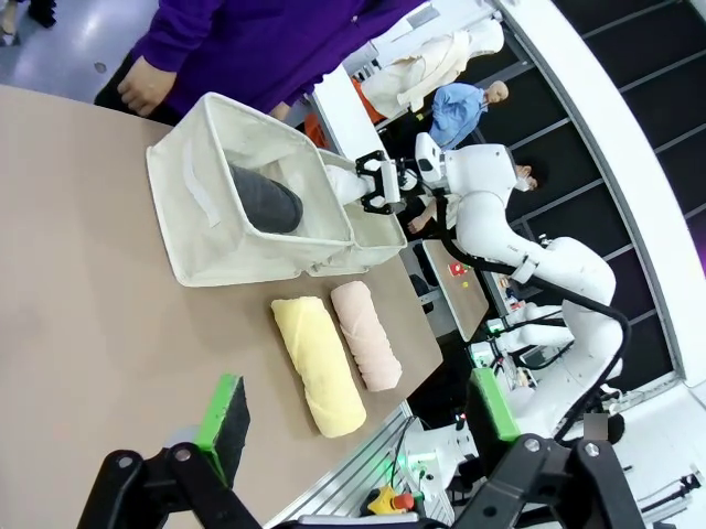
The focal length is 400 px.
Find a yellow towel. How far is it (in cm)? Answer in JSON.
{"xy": [305, 324], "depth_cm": 58.0}
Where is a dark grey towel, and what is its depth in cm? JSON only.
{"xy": [273, 208], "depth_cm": 60.4}
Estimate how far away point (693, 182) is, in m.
2.709
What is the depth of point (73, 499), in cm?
24.8
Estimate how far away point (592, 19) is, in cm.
299.5
